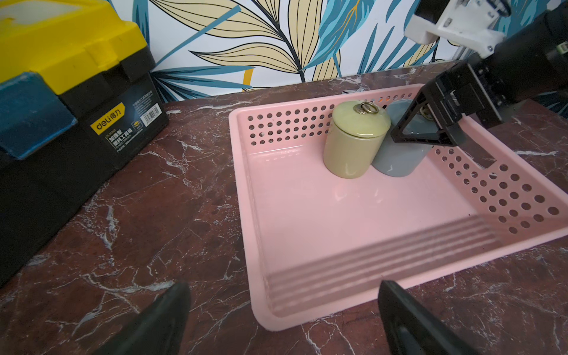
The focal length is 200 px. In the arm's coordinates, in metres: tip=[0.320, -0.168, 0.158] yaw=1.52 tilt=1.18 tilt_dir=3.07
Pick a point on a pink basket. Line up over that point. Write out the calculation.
Pink basket: at (334, 234)
Going straight down, the gripper lands at: (279, 312)
Gap right in the image: about 0.075 m
Gap up in the image: about 0.093 m
Image right, in the arm's axes = (cos(yaw), sin(yaw)) = (cos(1.52), sin(1.52)) = (0.051, 0.999)
Image up, in the arm's axes = (-sin(yaw), cos(yaw)) = (-0.999, 0.051)
Move = gap right * image right + gap up * image up = 0.075 * (0.051, 0.999) + 0.093 * (-0.999, 0.051) = (-0.089, 0.080) m
New position = tip + move = (0.320, -0.168) + (-0.089, 0.080) = (0.231, -0.088) m
Distance to move = sqrt((-0.089)^2 + 0.080^2) = 0.120 m
Lined up before the move (within 0.02 m)? 0.120 >= 0.02, so no
